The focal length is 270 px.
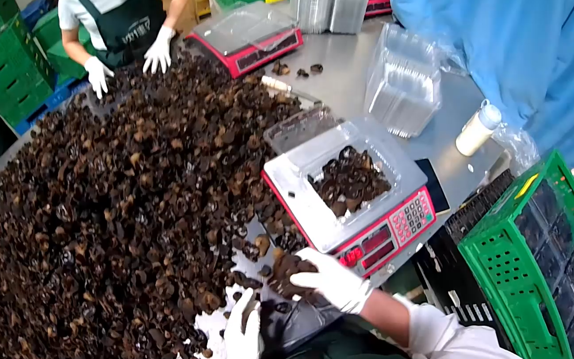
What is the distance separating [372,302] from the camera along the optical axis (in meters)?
0.367

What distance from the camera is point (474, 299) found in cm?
57.7

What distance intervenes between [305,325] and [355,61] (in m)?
1.008

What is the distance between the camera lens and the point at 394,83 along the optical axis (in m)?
0.620

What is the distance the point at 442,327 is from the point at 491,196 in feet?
1.842

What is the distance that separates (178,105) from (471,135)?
85.1 cm

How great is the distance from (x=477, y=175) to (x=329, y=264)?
0.626 m

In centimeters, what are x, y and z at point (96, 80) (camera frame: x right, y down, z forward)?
(-68.7, -35.9, 75.7)

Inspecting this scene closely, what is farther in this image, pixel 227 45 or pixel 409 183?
pixel 227 45

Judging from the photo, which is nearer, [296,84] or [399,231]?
[399,231]

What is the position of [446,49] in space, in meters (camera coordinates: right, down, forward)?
(0.656, -0.541, 0.893)

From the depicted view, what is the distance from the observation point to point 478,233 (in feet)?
1.697

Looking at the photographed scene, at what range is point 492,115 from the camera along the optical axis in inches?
22.70

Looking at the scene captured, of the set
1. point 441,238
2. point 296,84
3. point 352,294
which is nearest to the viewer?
point 352,294

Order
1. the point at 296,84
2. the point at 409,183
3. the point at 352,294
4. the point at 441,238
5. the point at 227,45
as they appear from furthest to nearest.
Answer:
the point at 296,84 → the point at 227,45 → the point at 441,238 → the point at 409,183 → the point at 352,294

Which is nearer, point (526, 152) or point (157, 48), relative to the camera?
point (526, 152)

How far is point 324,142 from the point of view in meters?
0.557

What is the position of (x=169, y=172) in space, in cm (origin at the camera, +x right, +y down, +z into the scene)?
(-25.7, -1.5, 56.0)

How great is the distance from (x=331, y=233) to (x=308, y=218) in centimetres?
5.4

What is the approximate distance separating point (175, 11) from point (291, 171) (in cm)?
79.5

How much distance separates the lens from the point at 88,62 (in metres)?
0.737

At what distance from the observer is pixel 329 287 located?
0.383 m

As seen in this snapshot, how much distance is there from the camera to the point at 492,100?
2.877 feet
